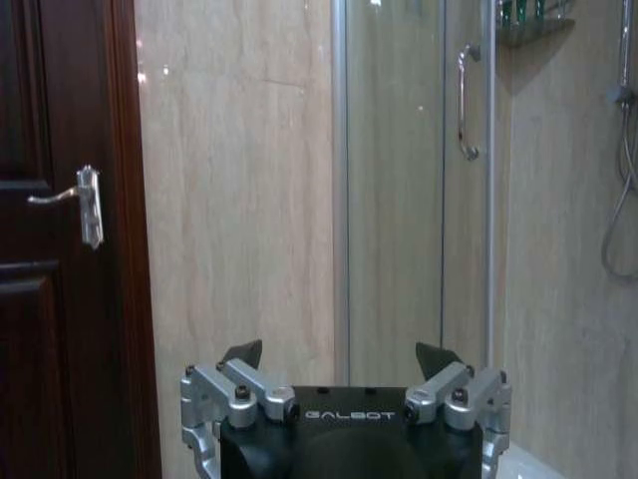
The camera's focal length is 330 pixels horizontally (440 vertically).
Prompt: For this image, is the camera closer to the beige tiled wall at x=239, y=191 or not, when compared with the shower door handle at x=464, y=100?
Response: nope

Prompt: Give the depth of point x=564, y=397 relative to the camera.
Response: Close to 113.1 cm.

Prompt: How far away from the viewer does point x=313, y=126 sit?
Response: Close to 87.7 cm.

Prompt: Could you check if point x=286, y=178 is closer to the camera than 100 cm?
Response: yep

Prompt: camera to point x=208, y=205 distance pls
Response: The depth is 76.8 cm.

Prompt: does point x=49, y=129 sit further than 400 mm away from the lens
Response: yep

